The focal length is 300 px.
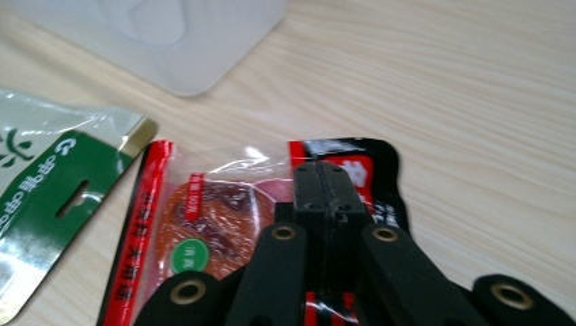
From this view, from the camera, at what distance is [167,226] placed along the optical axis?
0.490ft

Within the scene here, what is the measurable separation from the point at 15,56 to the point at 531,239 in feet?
1.250

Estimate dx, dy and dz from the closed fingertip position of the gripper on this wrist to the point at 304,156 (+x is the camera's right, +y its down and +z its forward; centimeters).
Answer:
(0.1, -1.0, 6.0)

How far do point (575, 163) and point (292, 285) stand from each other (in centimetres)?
22.3

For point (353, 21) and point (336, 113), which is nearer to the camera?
point (336, 113)

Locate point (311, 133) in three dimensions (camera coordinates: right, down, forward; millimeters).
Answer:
(16, -19, 196)

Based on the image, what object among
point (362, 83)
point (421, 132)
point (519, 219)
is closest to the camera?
point (519, 219)

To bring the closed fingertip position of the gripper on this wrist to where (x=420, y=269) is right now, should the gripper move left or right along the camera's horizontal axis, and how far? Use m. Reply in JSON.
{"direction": "right", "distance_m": 0.017}

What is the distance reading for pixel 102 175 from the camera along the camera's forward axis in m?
0.174

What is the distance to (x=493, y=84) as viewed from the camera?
0.219 meters

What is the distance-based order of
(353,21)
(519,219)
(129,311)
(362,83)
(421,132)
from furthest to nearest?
(353,21) → (362,83) → (421,132) → (519,219) → (129,311)

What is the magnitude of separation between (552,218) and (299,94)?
0.557 feet

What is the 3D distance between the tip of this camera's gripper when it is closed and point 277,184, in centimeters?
5.1

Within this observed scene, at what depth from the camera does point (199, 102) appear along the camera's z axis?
0.689 ft

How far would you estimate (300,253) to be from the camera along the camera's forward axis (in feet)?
0.206

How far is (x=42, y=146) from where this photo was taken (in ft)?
0.591

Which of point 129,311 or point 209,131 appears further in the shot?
point 209,131

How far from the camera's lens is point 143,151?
0.190m

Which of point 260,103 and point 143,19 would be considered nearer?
point 143,19

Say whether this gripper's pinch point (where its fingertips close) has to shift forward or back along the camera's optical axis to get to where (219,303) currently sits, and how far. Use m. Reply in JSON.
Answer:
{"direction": "back", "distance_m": 0.058}

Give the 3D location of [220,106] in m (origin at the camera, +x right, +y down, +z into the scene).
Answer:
(-0.047, -0.040, 0.208)

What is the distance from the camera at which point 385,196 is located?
0.161m

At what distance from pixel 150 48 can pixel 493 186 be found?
0.216m

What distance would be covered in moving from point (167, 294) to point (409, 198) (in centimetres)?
15.1

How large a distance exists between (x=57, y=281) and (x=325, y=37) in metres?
0.243

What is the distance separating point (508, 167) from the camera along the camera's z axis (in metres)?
0.183

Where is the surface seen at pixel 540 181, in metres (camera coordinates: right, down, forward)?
(0.153, 0.011, 0.178)
